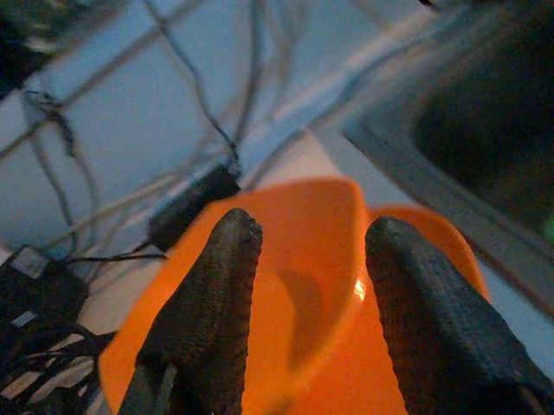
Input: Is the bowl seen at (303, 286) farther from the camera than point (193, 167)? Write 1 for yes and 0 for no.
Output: 0
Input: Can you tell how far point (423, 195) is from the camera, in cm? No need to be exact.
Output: roughly 28 cm
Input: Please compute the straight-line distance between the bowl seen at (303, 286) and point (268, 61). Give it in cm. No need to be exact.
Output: roughly 28 cm
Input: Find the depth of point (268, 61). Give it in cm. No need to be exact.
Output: roughly 41 cm
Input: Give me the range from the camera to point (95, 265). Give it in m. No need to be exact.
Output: roughly 0.49 m
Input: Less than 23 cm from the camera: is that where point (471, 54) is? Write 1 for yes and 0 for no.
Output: 0
